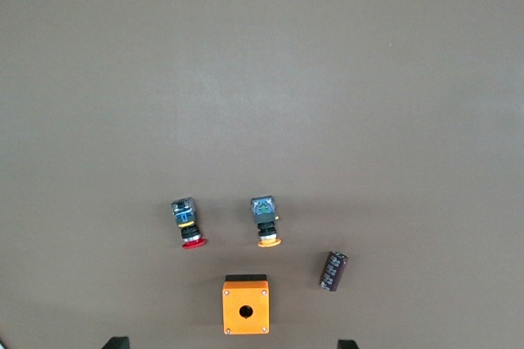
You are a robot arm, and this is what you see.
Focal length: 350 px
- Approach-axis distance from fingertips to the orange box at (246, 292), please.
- Approximately 14.8 inches
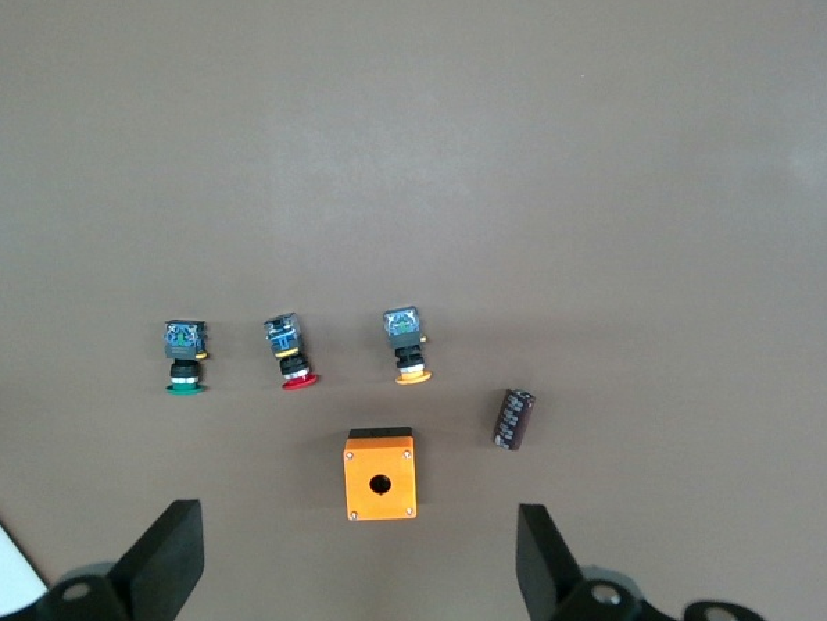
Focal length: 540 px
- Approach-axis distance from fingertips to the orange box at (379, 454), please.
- Approximately 14.6 inches
